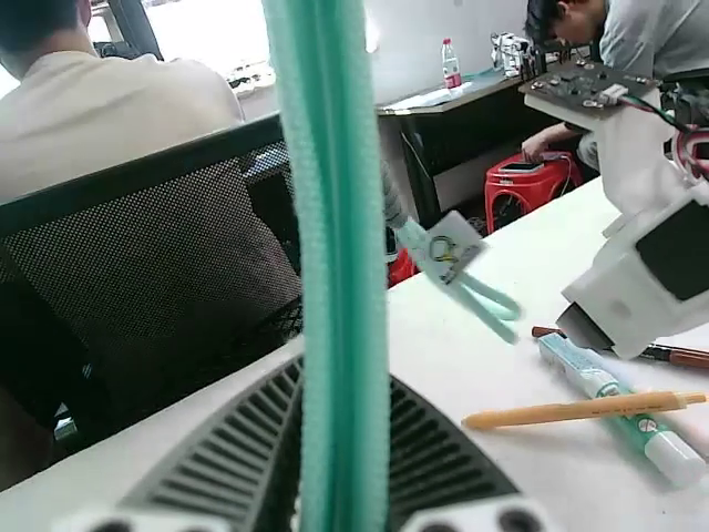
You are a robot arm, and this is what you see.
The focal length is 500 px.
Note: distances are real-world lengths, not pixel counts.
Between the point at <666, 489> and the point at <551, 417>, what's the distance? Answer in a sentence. It's about 2.9 inches.
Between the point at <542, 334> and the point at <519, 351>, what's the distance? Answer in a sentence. It's about 0.9 inches.
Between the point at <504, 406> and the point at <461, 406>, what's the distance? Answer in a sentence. It's about 1.2 inches.
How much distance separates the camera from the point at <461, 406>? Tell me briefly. Maybe 14.5 inches.
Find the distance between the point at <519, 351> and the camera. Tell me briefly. Estimated at 15.7 inches.
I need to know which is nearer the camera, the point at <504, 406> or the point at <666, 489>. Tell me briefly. The point at <666, 489>, by the look of it.
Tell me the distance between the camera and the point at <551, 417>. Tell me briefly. Close to 12.5 inches.
